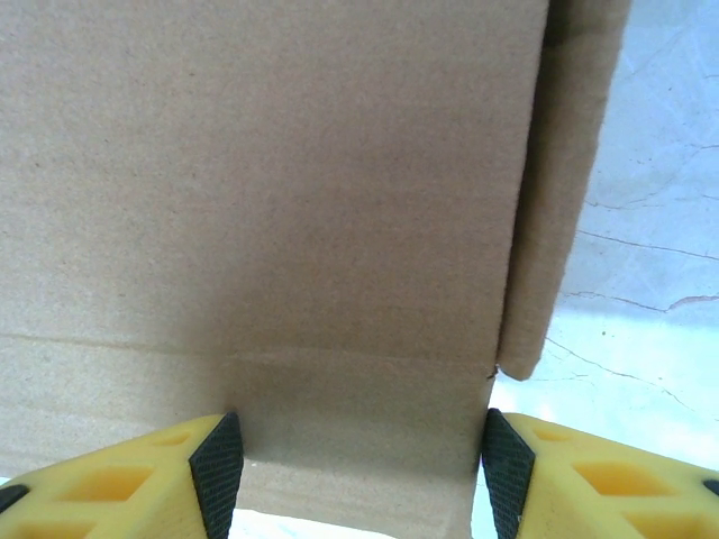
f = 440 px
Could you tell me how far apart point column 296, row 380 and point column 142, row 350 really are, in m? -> 0.034m
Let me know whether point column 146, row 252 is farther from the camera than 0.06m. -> Yep
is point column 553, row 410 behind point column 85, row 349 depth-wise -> Yep
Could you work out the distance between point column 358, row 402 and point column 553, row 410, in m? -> 0.071m
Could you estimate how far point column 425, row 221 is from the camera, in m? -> 0.076m
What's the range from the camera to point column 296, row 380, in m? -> 0.091m
